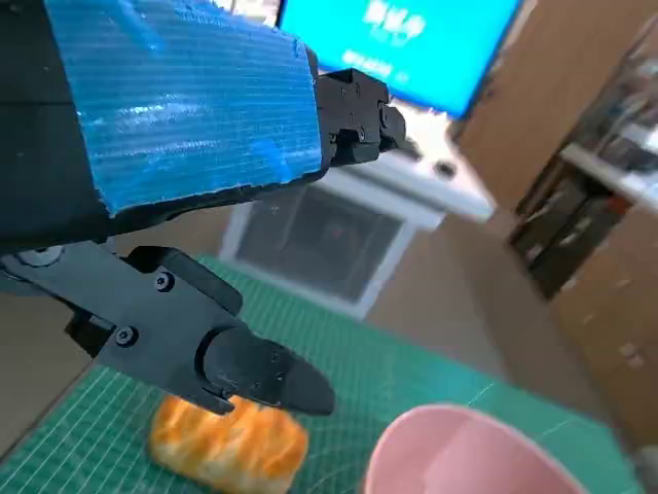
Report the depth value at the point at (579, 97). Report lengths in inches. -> 93.5 inches
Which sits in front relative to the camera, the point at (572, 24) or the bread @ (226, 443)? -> The bread @ (226, 443)
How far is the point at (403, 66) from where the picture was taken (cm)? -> 89.3 centimeters
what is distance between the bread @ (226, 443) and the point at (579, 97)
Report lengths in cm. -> 282.7 centimeters
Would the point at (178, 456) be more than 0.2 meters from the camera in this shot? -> Yes
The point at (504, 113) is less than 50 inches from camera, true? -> No
